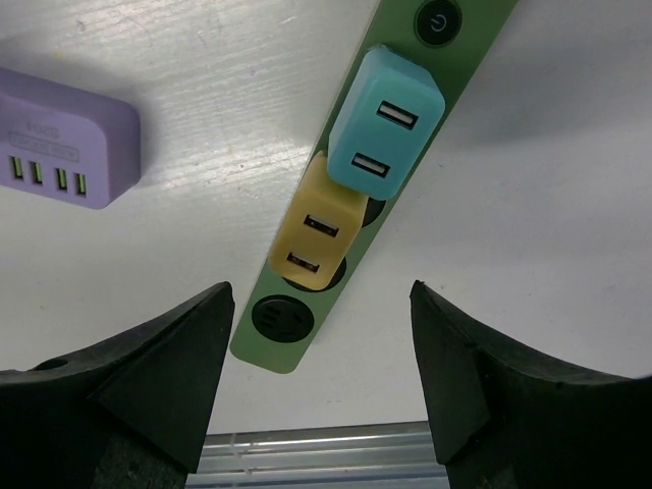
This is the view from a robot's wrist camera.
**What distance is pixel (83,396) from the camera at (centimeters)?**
6 centimeters

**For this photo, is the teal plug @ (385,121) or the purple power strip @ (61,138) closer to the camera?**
the teal plug

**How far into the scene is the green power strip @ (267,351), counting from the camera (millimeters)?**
254 millimeters

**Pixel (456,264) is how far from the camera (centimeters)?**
24 centimeters

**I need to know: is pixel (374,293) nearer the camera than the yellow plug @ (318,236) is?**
no

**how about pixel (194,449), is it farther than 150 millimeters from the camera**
no

